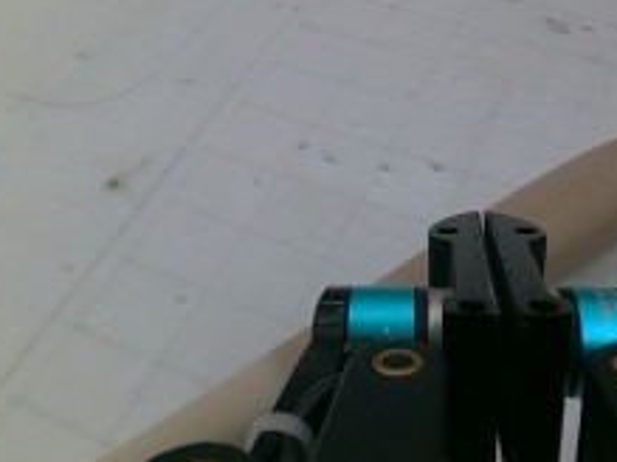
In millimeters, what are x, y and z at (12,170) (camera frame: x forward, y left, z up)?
(184, 79, 17)

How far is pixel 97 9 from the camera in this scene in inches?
8.81

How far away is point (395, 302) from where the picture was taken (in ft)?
0.276

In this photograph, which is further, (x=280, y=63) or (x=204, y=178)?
(x=280, y=63)

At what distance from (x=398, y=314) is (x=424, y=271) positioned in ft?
0.151

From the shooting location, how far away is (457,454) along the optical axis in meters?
0.078

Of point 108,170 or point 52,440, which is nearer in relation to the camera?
point 52,440

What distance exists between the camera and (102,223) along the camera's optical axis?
0.554 feet

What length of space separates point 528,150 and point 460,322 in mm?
103

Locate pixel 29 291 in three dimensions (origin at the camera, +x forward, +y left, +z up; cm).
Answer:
(15.9, 6.5, -1.5)

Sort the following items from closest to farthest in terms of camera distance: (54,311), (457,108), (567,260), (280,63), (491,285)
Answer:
(491,285) → (567,260) → (54,311) → (457,108) → (280,63)

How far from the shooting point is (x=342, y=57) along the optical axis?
195 millimetres

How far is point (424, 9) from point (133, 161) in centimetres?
10.6

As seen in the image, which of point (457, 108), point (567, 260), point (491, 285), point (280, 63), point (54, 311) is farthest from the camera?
point (280, 63)

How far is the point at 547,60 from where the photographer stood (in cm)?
18.3

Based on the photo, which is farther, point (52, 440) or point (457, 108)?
point (457, 108)

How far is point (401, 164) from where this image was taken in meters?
0.166

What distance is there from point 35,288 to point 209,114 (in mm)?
66

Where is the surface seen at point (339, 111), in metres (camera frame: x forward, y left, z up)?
(0.181, -0.010, 0.035)

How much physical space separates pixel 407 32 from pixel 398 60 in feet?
0.047

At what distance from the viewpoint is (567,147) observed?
0.162 metres

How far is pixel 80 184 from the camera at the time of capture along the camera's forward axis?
178 mm
